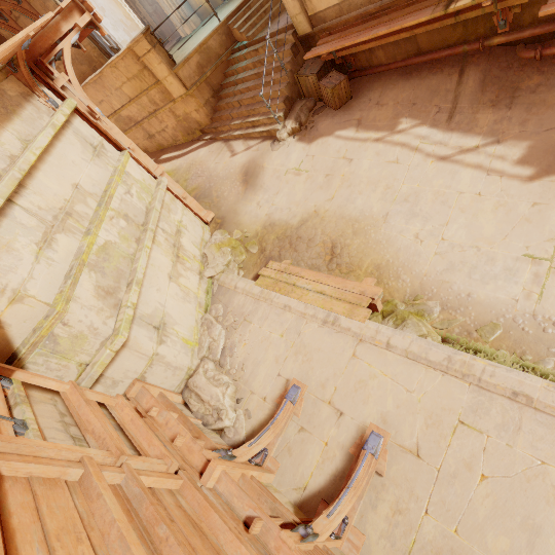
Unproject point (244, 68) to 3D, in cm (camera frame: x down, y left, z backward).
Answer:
(-654, 103, -1020)

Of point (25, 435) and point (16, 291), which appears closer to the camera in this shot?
point (25, 435)

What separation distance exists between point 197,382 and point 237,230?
3970 mm

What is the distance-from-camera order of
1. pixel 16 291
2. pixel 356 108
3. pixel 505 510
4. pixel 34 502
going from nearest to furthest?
pixel 34 502 → pixel 505 510 → pixel 16 291 → pixel 356 108

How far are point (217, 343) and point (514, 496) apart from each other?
198 inches

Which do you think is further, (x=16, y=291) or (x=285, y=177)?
(x=285, y=177)

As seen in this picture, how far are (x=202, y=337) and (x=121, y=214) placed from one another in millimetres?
2872

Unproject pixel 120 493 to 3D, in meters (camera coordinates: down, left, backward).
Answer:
(1.99, 1.44, -3.14)

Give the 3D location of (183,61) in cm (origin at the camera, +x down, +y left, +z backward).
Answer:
(-670, 289, -1018)

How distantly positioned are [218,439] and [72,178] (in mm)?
5069

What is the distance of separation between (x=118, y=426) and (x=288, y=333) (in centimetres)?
293

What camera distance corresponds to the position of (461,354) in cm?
415

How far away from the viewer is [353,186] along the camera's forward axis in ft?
24.1

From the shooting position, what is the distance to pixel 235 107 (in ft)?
34.8

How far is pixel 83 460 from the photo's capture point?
10.1 feet

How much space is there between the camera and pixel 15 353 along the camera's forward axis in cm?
454

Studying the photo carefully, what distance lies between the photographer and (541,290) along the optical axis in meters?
4.77

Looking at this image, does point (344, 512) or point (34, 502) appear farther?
point (344, 512)

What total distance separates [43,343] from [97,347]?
685 millimetres

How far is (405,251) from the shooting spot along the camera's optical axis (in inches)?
242

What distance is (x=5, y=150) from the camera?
5014mm

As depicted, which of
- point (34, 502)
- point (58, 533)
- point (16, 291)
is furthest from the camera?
point (16, 291)

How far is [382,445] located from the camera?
13.5 ft
